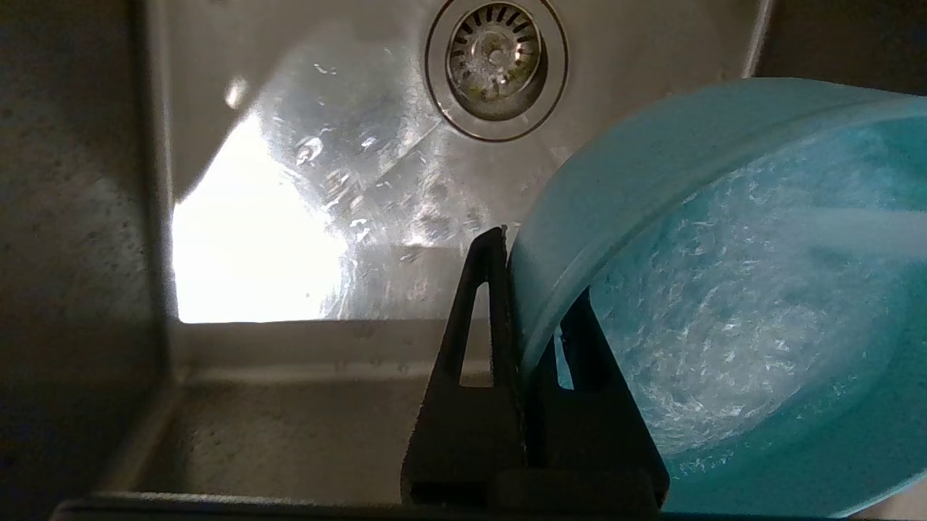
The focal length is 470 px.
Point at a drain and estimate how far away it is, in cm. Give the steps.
Position in the image: (497, 66)
Endpoints: (426, 70), (565, 70)
Span in the image = 565 - 426 = 139 px
Real span ≈ 11.1 cm
Depth = focal length · real span / span in the image = 470 · 11.1 / 139 = 37.5 cm
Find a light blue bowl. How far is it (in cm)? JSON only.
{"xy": [802, 454], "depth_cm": 16.0}
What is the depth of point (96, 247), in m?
0.25
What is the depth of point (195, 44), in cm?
29.7
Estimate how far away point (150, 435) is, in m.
0.31
